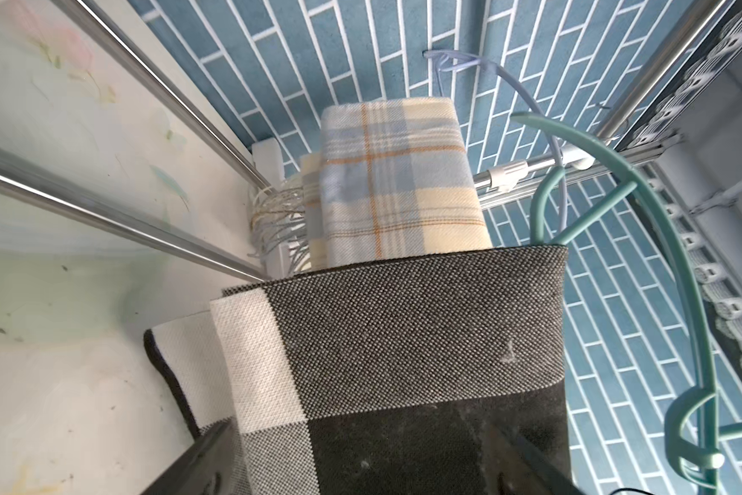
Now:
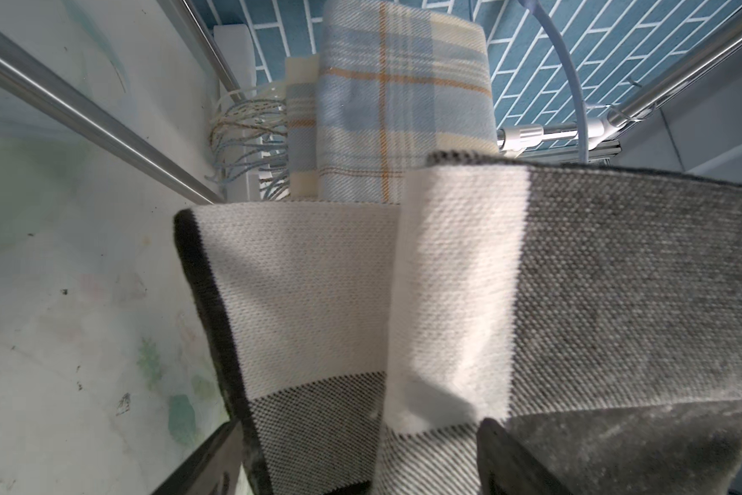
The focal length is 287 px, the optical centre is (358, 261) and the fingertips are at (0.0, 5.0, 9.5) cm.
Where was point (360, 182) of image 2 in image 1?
[357, 240]
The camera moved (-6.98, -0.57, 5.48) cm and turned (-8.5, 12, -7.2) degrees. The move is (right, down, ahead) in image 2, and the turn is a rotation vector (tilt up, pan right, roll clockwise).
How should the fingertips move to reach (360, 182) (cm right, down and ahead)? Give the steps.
Match in image 1: (357, 240)
Lens distortion: small
With the camera's turn undone = (357, 240) rotated by (8.5, -12, 7.2) degrees = (301, 192)
Parallax in x = 301 − 360 = -59 px
Pixels from centre = 301 − 358 = -57 px
Depth = (focal length × move right − pixels from centre × move ahead) / parallax = (287 × (-6.98) − (-57) × 5.48) / (-59) = (-2003.26 − (-312.36)) / (-59) = -1690.9 / (-59) = 28.7 cm
Right of the camera ≈ 0.2 cm
Down from the camera ≈ -7.3 cm
From the fingertips = (right, down, depth) − fingertips = (0.2, -7.3, 28.7) − (0.0, 5.0, 9.5) = (0.2, -12.3, 19.2) cm
Would the fingertips close on that exact spot? no
